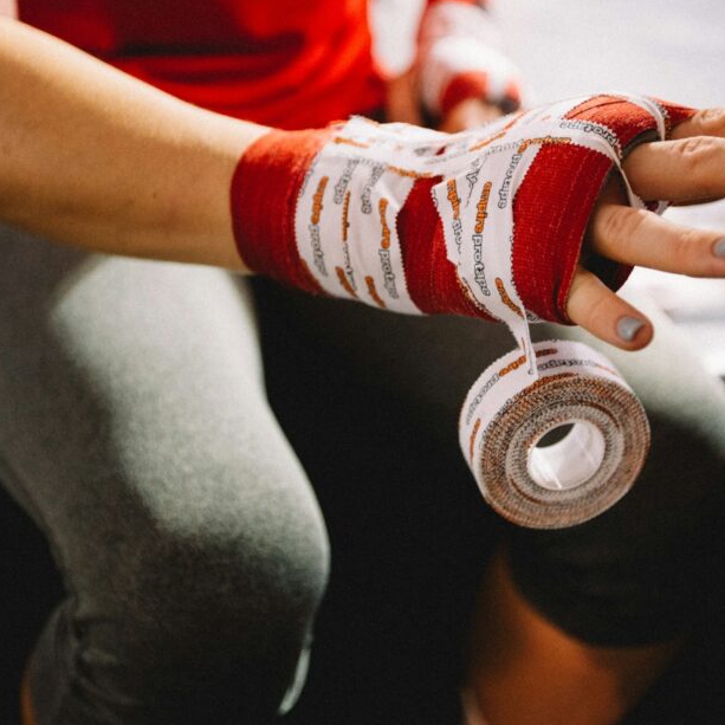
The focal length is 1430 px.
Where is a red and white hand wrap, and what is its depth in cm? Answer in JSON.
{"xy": [442, 207], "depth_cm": 46.5}
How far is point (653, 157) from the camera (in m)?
0.455
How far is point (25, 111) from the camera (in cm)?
51.0
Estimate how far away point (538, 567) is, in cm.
60.4
